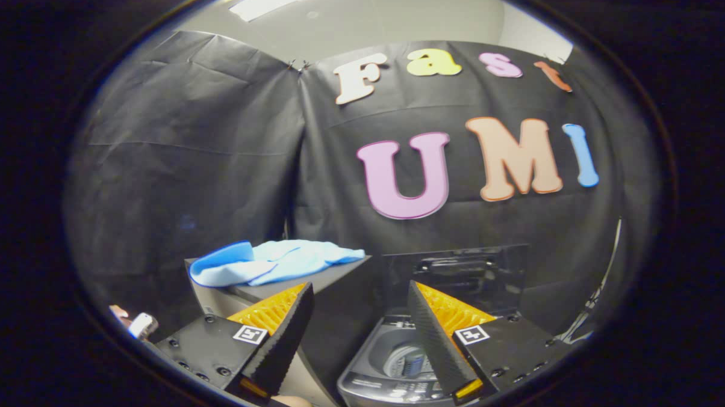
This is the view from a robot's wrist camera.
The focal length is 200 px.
1. depth check: the surface at (303, 190) vs the surface at (227, 154), which is farther
the surface at (303, 190)
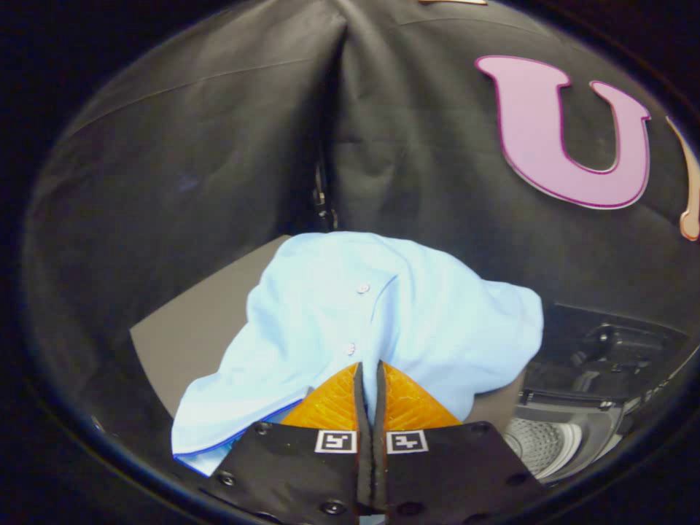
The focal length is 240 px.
2. depth check: the surface at (272, 224) vs the surface at (392, 201), which is farther
the surface at (392, 201)
